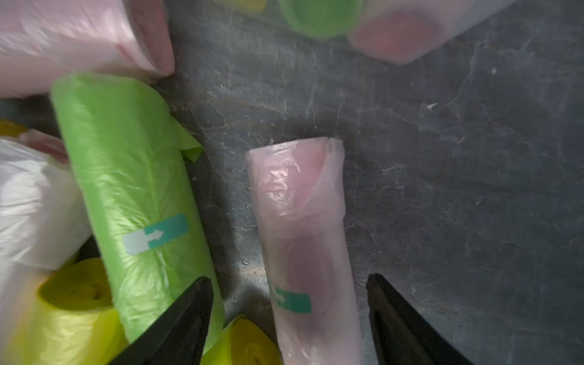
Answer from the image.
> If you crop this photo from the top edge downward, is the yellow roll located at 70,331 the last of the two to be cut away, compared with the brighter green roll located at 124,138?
yes
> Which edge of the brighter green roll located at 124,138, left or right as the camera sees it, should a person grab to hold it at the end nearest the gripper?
right
